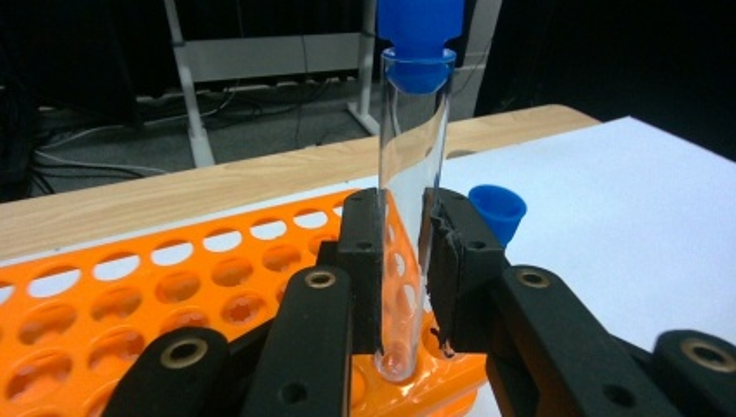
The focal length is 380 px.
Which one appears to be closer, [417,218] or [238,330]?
[417,218]

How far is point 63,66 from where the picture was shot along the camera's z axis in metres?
1.362

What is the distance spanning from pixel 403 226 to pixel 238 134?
1.706m

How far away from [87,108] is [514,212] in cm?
178.8

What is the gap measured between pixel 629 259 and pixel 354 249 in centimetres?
26.9

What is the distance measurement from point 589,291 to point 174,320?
236 millimetres

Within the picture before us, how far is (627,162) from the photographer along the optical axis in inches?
15.00

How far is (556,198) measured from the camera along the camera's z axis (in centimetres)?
31.9

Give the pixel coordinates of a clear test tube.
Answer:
(410, 131)

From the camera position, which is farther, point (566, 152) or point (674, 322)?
point (566, 152)

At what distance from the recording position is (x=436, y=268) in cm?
8.5

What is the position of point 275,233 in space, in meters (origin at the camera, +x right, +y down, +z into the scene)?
(-0.047, 0.012, 0.192)

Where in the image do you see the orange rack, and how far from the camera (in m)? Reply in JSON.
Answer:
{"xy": [174, 294], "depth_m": 0.161}

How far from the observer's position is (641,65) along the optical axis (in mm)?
924

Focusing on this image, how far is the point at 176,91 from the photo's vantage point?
6.180 feet

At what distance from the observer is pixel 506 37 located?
1.287 metres

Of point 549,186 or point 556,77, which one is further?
point 556,77

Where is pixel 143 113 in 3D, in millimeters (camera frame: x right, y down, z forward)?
(-1042, -443, 1736)

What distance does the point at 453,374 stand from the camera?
0.139 meters
